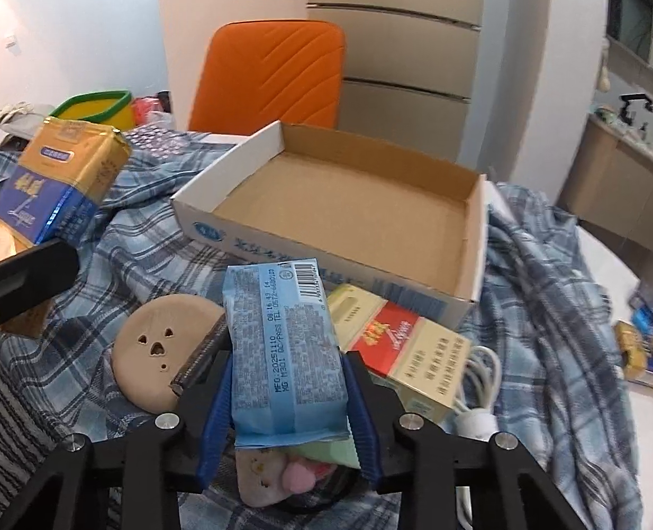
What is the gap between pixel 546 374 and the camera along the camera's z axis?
18.3 centimetres

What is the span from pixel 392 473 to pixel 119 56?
3424 mm

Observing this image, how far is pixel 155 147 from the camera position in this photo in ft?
1.209

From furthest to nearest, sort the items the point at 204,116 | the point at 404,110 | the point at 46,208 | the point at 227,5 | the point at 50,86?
the point at 50,86 → the point at 227,5 → the point at 404,110 → the point at 204,116 → the point at 46,208

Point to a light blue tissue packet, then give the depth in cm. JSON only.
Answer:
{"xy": [283, 347], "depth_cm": 11.4}

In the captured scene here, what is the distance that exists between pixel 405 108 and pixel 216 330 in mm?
983

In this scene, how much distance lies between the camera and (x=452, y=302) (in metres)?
0.189

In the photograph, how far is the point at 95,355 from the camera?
173mm

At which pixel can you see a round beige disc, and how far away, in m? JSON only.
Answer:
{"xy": [151, 341], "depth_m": 0.170}

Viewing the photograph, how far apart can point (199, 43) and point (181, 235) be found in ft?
5.232

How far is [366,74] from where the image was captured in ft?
2.871

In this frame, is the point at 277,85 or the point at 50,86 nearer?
the point at 277,85

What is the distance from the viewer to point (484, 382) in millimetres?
170

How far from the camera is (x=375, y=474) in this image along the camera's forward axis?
63 mm

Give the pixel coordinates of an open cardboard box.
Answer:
(473, 241)

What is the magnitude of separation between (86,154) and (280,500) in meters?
0.165

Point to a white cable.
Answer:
(479, 416)

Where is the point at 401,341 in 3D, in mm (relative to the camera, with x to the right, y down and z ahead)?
(40, 40, 164)

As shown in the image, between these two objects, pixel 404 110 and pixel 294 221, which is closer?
pixel 294 221

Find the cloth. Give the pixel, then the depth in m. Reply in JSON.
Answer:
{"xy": [129, 257], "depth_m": 0.219}

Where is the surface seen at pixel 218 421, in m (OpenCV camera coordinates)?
(-0.029, 0.044, 0.080)

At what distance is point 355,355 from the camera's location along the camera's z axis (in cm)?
11.2
